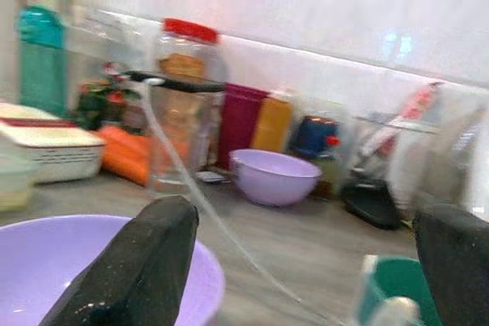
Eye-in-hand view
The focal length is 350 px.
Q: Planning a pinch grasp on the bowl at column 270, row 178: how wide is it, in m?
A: ~0.125 m
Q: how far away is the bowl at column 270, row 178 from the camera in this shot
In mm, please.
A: ~483 mm
